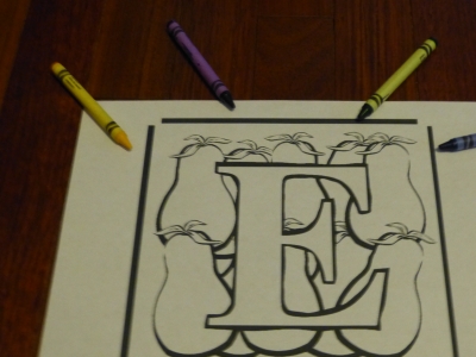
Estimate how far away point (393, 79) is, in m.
0.56
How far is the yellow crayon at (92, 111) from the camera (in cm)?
54.7
